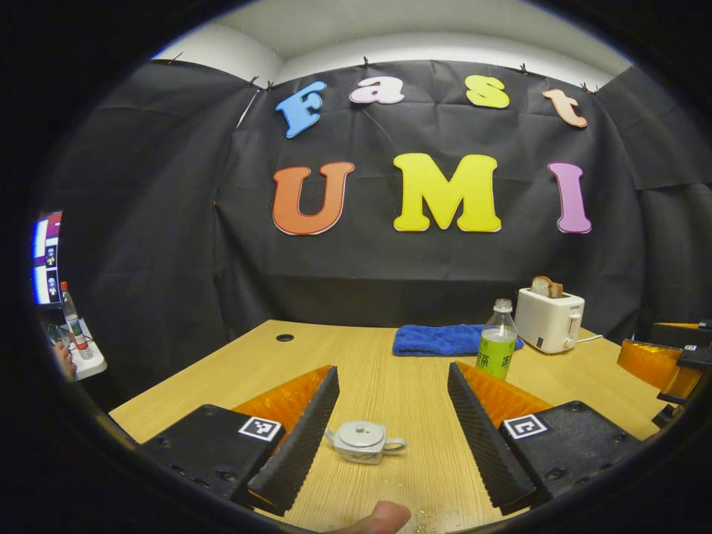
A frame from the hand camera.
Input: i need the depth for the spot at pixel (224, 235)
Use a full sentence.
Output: The spot at pixel (224, 235) sits 82 centimeters from the camera.
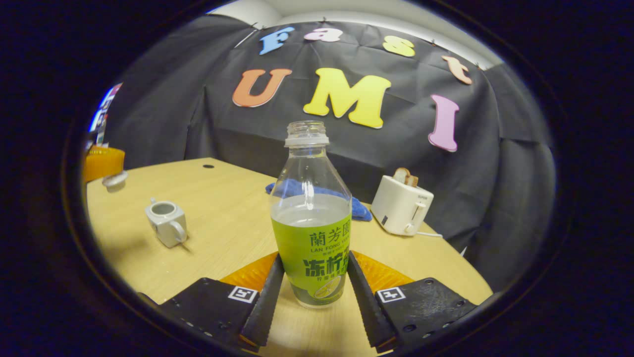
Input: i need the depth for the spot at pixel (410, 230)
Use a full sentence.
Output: The spot at pixel (410, 230) sits 39 centimeters from the camera.
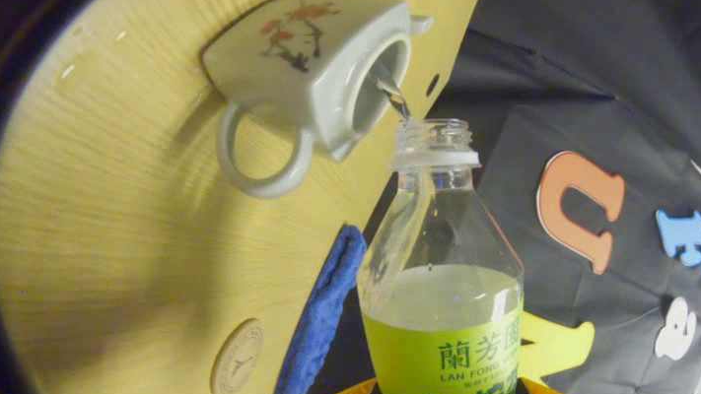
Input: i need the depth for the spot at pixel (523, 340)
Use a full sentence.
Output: The spot at pixel (523, 340) sits 59 centimeters from the camera.
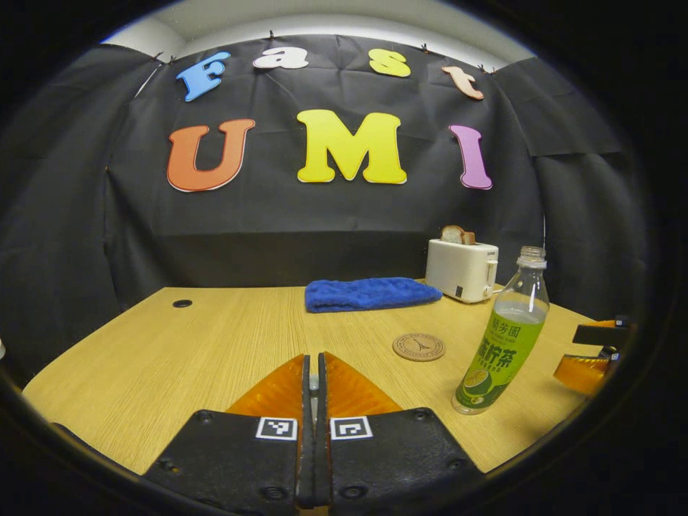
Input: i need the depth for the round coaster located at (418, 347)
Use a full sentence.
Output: The round coaster located at (418, 347) sits 32 centimeters from the camera.
